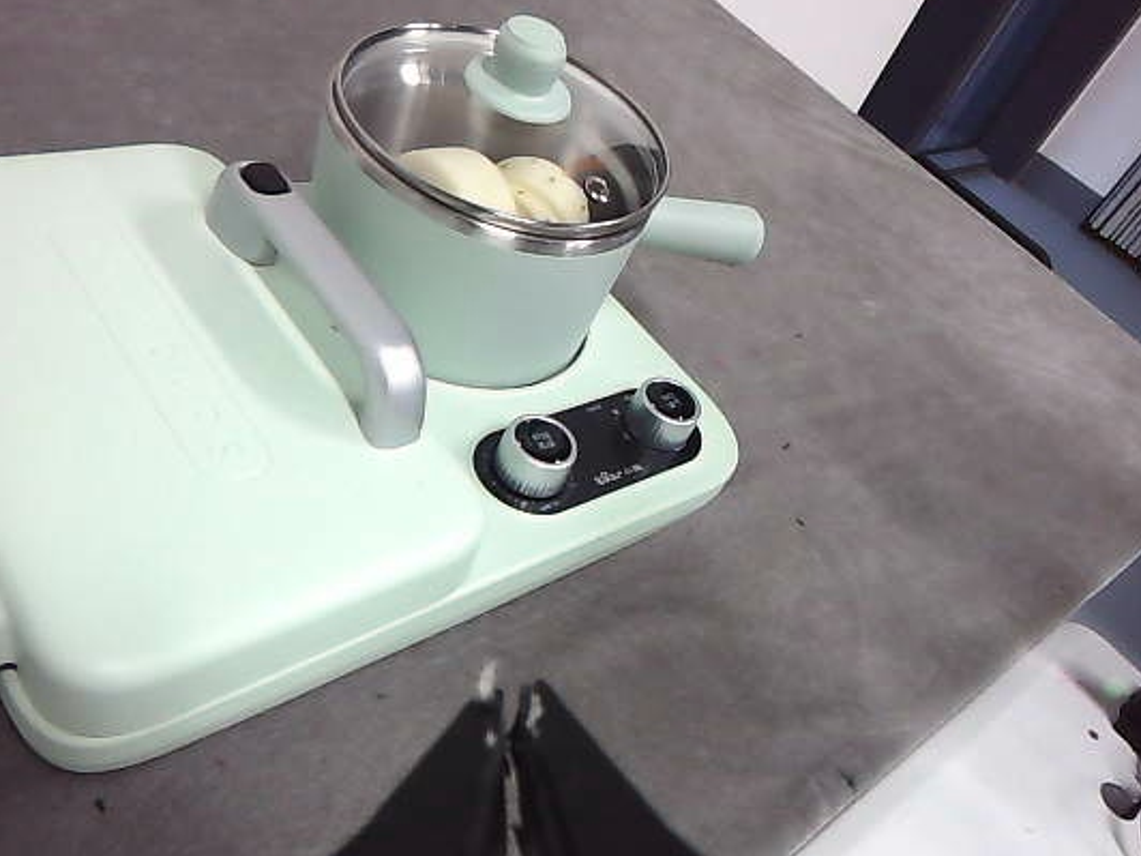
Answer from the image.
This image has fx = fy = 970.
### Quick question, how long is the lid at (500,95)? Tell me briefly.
Estimated 153 millimeters.

